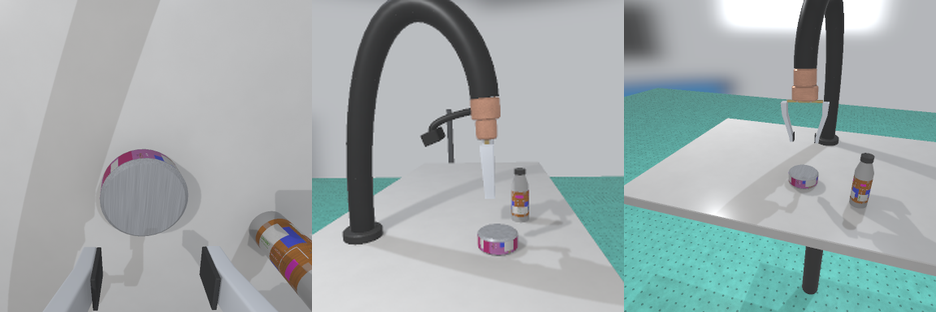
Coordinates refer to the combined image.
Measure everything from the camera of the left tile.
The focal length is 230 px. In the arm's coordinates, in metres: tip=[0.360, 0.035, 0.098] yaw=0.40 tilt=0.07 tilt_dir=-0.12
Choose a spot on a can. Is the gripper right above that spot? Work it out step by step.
Can: pixel (143, 193)
Going straight down, the gripper lands at: (138, 190)
Error right in the image ≈ 0.004 m
Error up in the image ≈ -0.003 m
Image right, in the arm's axes = (cos(yaw), sin(yaw)) = (cos(0.40), sin(0.40)) = (0.921, 0.389)
Image up, in the arm's axes = (-sin(yaw), cos(yaw)) = (-0.389, 0.921)
Move = error right × image right + error up × image up = 0.004 × (0.921, 0.389) + (-0.003) × (-0.389, 0.921) = (0.005, -0.001) m
New position = tip + move = (0.360, 0.035) + (0.005, -0.001) = (0.365, 0.034) m
Distance to move = √(0.005² + (-0.001)²) = 0.005 m
Lined up (within 0.02 m)? 0.005 < 0.02, so yes
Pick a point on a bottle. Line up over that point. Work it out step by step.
Bottle: pixel (301, 264)
Going straight down, the gripper lands at: (138, 190)
Error right in the image ≈ 0.142 m
Error up in the image ≈ -0.060 m
Image right, in the arm's axes = (cos(yaw), sin(yaw)) = (cos(0.40), sin(0.40)) = (0.921, 0.389)
Image up, in the arm's axes = (-sin(yaw), cos(yaw)) = (-0.389, 0.921)
Move = error right × image right + error up × image up = 0.142 × (0.921, 0.389) + (-0.060) × (-0.389, 0.921) = (0.154, 0.000) m
New position = tip + move = (0.360, 0.035) + (0.154, 0.000) = (0.514, 0.035) m
Distance to move = √(0.154² + 0.000²) = 0.154 m
Lined up before moving (within 0.02 m)? 0.154 ≥ 0.02, so no
